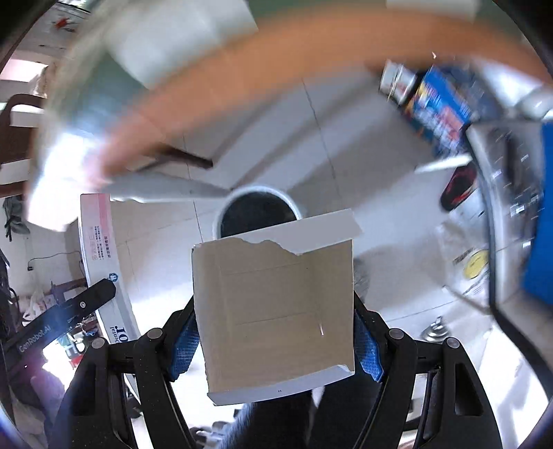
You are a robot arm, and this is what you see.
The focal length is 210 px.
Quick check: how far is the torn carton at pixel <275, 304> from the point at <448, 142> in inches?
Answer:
30.1 inches
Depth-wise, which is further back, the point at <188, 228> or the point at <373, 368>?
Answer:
the point at <188, 228>
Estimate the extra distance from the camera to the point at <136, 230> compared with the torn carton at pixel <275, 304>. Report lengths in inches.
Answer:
37.1 inches
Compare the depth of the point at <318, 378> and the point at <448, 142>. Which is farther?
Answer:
the point at <448, 142>
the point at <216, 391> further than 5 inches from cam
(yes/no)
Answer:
no
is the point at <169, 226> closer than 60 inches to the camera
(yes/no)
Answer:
yes
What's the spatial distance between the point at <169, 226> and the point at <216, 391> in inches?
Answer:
39.8 inches
